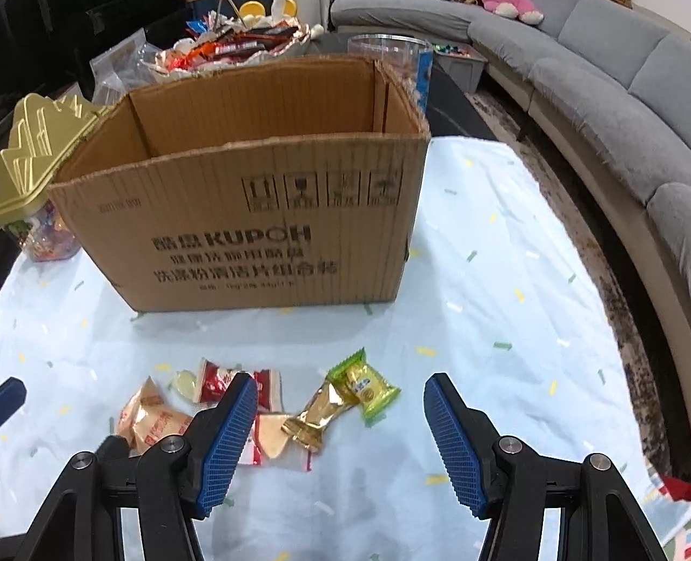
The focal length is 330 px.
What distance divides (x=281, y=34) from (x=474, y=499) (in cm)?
58.3

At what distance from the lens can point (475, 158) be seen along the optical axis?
389mm

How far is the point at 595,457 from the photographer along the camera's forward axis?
6.1 cm

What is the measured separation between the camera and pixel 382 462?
0.649ft

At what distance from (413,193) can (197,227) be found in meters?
0.125

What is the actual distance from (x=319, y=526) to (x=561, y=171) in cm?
137.3

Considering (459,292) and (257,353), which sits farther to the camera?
(459,292)

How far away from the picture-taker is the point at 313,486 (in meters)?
0.189

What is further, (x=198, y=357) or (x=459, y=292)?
(x=459, y=292)

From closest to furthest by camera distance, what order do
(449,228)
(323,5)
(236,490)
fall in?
(236,490)
(449,228)
(323,5)

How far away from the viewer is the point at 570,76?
738 millimetres

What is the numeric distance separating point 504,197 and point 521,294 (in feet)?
0.441

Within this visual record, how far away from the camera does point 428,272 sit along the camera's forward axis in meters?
0.287

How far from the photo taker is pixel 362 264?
0.223 metres

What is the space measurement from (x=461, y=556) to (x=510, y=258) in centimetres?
26.4

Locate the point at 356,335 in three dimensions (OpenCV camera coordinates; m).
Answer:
(0.008, 0.042, 0.253)

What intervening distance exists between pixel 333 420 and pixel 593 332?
24.9cm

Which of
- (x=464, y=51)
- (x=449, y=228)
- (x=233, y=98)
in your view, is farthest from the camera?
(x=464, y=51)

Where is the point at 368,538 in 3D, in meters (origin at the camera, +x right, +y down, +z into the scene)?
(0.016, 0.166, 0.167)

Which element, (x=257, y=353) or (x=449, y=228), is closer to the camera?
(x=257, y=353)

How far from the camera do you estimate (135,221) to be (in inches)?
6.74

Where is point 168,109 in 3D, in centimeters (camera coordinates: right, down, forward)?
(-16.2, -15.9, 24.5)

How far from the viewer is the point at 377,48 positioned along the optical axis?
281 mm
